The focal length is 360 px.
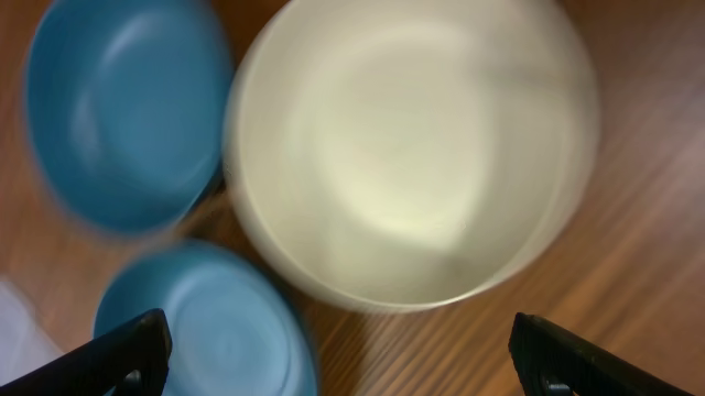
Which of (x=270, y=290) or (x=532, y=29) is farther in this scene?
(x=270, y=290)

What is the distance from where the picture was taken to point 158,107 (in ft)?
1.04

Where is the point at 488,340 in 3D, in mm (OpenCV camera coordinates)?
(94, 97, 240)

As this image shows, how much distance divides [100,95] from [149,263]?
0.532 ft

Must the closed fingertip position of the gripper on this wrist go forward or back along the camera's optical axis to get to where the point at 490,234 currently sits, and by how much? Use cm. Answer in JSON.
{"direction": "forward", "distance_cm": 14.2}

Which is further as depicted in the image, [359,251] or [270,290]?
[270,290]

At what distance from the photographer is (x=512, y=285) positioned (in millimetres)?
234

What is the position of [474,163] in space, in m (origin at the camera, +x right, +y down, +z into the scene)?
(0.083, -0.022, 0.237)

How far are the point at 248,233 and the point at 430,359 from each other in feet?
0.56

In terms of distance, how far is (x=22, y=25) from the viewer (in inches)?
14.45

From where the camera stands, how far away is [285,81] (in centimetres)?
26.4

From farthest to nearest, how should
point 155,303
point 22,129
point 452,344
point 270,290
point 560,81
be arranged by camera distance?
point 22,129 > point 155,303 > point 270,290 > point 452,344 > point 560,81

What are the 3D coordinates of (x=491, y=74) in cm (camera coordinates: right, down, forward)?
(9.2, -8.0, 23.0)

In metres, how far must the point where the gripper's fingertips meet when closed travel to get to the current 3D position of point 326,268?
0.17

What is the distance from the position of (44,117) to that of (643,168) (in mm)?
440

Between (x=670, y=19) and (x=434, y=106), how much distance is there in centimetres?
13.6

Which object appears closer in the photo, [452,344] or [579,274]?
[579,274]

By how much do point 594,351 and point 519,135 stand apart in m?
0.18

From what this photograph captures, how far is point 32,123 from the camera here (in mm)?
291

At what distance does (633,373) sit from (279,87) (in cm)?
25.3

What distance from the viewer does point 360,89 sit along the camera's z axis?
256 mm

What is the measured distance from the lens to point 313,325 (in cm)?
28.1

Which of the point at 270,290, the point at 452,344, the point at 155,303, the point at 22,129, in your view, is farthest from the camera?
the point at 22,129

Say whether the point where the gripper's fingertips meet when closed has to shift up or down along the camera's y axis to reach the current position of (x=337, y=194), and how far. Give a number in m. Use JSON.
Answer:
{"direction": "up", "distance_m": 0.037}

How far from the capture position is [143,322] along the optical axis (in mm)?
82

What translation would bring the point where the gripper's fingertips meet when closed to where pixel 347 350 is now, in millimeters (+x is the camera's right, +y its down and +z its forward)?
(-1, 83, 178)

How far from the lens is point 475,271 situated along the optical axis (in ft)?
0.79
